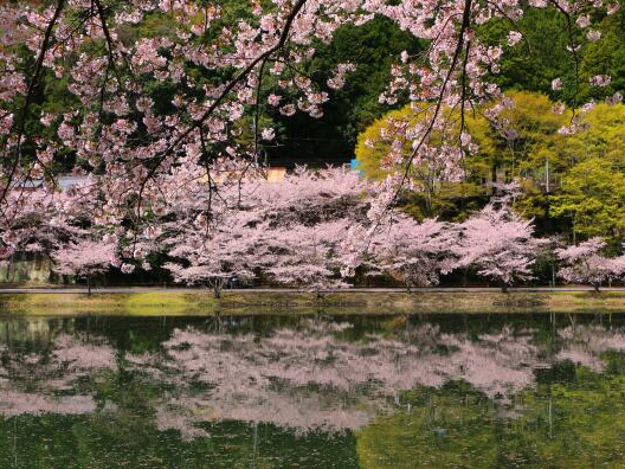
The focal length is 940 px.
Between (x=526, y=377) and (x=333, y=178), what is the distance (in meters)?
25.1

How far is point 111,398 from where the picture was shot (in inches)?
658

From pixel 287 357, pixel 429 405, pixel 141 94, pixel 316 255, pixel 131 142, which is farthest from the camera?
pixel 316 255

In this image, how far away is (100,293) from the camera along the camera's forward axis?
37.3 m

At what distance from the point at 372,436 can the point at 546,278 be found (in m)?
30.9

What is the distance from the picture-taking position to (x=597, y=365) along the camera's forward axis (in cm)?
2045

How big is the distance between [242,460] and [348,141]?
41.6 m

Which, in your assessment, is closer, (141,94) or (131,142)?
(141,94)

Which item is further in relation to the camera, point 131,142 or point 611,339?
point 611,339

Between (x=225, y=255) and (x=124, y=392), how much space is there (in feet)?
65.6

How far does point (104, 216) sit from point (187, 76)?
1.73m

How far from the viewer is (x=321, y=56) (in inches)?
1926

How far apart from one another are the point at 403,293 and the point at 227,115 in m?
26.7

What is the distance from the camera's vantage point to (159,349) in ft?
77.4

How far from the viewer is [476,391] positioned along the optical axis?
1717cm

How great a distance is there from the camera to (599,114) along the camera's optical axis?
41.2 metres

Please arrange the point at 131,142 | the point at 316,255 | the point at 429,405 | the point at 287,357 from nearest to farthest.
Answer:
the point at 131,142 → the point at 429,405 → the point at 287,357 → the point at 316,255

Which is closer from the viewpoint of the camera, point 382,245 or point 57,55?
point 57,55

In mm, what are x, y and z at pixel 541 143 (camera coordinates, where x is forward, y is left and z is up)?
(41715, -10218, 4039)

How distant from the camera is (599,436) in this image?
13.2m

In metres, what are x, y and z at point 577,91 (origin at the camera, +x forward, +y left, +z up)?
(8.12, -2.30, 1.24)

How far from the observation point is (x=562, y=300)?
36129mm

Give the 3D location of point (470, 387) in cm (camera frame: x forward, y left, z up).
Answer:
(1756, -297, -288)
